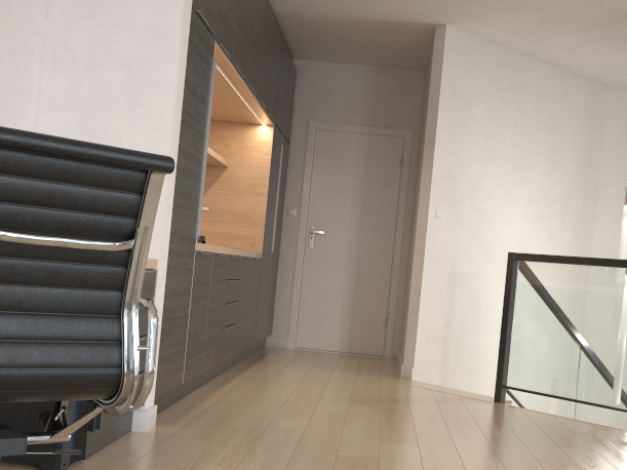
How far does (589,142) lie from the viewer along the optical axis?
27.0ft

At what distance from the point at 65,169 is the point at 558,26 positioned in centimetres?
545

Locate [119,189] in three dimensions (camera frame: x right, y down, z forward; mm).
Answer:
(-422, -99, 2001)

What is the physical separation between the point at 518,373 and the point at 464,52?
2590 mm

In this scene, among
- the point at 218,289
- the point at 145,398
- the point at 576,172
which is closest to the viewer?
the point at 145,398

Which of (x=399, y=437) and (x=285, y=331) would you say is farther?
(x=285, y=331)

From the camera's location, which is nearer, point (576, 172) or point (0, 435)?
point (0, 435)

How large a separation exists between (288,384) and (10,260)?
4.16 metres

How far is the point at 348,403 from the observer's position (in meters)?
5.30

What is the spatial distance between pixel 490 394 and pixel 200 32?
429 cm

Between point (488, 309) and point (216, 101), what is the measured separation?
278 centimetres

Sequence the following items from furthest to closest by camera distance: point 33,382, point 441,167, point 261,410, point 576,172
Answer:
point 576,172 > point 441,167 > point 261,410 > point 33,382

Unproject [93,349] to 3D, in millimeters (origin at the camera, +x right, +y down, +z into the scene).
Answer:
(-491, 256, 2043)

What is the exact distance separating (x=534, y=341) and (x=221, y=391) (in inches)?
80.3

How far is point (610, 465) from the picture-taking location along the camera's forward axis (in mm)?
4116

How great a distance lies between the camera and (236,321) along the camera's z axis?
6.30m

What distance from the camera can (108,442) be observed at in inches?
141

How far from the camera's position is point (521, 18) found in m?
6.57

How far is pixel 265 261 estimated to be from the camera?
24.7 ft

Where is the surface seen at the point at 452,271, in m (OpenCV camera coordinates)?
(1.08, 0.28, 7.06)

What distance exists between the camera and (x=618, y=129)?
27.4 feet

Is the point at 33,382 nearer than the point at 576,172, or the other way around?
the point at 33,382

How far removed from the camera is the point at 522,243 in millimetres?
7634
